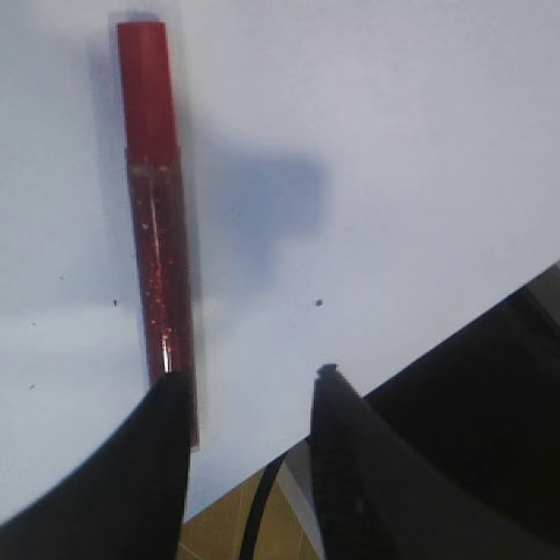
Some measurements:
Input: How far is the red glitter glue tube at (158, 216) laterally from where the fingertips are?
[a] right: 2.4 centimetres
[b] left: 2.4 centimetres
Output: [b]
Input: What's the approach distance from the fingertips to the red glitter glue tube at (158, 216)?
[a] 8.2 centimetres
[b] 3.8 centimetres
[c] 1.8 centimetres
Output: [b]
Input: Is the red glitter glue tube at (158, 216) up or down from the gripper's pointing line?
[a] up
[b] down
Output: [a]
